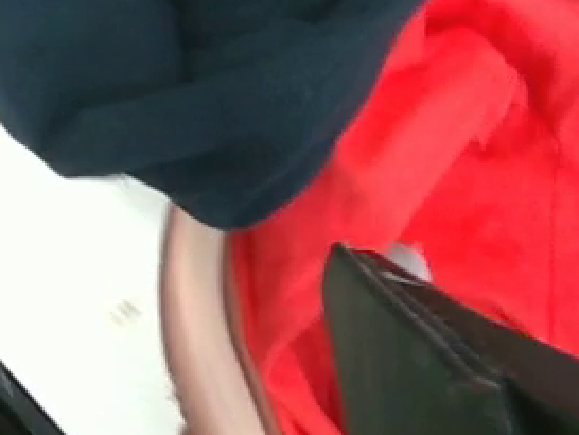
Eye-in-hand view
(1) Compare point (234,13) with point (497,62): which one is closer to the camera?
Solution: point (234,13)
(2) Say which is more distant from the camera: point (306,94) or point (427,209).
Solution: point (427,209)
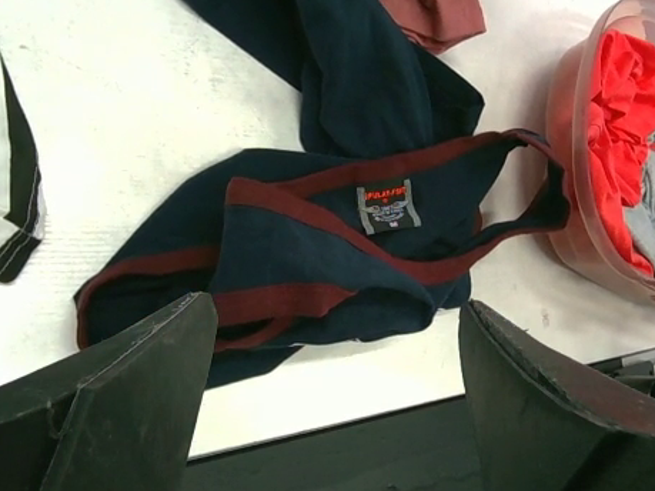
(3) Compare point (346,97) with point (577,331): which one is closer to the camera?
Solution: point (346,97)
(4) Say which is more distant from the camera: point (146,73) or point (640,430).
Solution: point (146,73)
